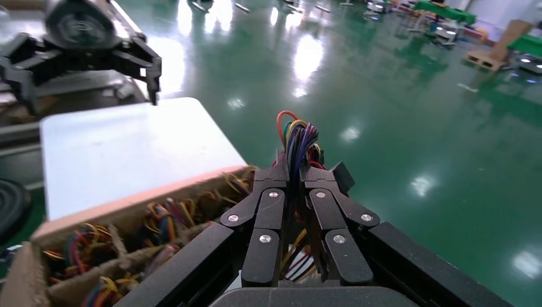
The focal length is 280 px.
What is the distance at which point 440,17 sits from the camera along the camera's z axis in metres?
5.32

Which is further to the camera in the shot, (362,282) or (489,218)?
(489,218)

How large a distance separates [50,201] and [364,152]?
6.555 ft

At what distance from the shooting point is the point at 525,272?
1.58 metres

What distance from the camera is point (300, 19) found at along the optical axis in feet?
16.14

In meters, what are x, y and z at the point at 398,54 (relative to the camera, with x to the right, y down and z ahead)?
(1.949, -1.583, 4.310)

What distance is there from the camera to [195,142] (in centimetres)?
102.6

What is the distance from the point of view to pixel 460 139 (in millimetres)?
2620

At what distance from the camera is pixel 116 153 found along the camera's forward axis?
91.0cm

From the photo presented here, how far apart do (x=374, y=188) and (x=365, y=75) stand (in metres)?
2.02

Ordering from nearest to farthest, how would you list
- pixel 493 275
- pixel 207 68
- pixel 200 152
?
pixel 200 152 < pixel 493 275 < pixel 207 68

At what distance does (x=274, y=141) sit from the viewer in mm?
2145

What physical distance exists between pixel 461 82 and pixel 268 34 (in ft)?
9.07

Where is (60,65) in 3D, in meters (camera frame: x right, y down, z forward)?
(-0.235, -0.101, 0.305)

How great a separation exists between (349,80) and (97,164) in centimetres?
291.9

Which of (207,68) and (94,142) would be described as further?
(207,68)

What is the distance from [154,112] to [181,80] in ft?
5.23

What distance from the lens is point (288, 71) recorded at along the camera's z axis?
3.14m

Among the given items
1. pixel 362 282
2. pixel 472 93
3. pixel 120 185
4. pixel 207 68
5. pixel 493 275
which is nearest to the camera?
pixel 362 282

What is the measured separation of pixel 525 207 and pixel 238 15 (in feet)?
14.17

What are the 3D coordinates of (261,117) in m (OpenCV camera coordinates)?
(-0.101, -0.329, 2.346)

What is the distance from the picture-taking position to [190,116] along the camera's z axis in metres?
1.14

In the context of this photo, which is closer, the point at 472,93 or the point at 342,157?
the point at 342,157
